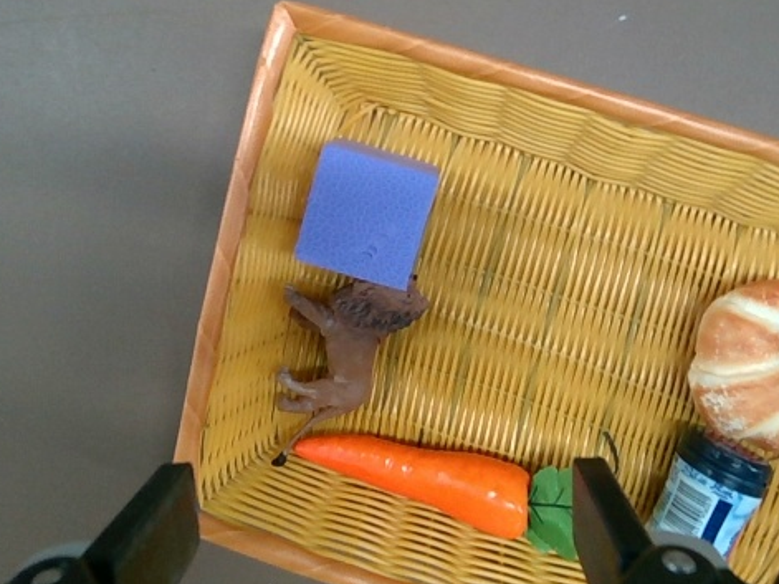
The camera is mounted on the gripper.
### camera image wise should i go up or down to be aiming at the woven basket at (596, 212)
Up

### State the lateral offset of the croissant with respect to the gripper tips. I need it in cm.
Right 18.1 cm

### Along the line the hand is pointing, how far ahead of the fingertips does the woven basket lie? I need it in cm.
21.6 cm

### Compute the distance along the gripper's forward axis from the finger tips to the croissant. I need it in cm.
16.2 cm

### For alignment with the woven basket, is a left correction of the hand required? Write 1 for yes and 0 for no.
0

